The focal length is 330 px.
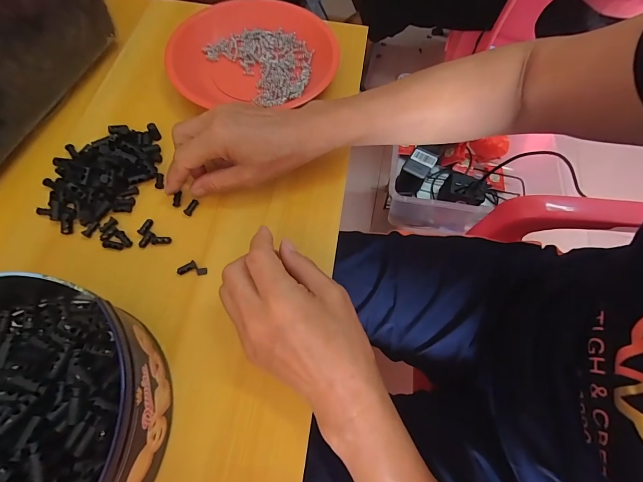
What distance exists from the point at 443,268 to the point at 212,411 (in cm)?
29.7

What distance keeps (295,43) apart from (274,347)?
381mm

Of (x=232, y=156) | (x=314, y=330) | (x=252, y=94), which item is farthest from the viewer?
(x=252, y=94)

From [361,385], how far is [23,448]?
213 mm

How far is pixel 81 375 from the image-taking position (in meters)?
0.228

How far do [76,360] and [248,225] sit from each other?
16.7 centimetres

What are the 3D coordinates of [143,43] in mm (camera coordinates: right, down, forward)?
(-244, -270, 447)

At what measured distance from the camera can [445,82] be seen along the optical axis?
0.978 feet

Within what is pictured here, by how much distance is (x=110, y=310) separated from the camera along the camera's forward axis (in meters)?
0.221

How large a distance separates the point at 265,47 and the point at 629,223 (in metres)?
0.482

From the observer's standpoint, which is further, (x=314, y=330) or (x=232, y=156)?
(x=232, y=156)

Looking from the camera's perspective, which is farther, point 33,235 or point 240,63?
point 240,63

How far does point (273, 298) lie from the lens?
20.8 cm

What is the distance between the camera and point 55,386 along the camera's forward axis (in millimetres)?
229

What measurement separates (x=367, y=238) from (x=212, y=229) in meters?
0.221

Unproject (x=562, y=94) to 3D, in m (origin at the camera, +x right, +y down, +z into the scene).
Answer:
(0.195, -0.118, 0.263)

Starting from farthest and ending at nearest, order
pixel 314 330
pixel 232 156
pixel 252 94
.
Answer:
1. pixel 252 94
2. pixel 232 156
3. pixel 314 330

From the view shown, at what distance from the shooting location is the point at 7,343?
0.246 m

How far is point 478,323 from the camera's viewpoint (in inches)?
15.45

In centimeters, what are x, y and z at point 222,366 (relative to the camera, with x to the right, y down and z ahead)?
(-8.0, 10.2, 26.9)

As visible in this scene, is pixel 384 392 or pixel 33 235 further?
pixel 33 235

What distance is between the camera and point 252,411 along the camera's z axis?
0.840 feet

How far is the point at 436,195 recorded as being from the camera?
72.4cm
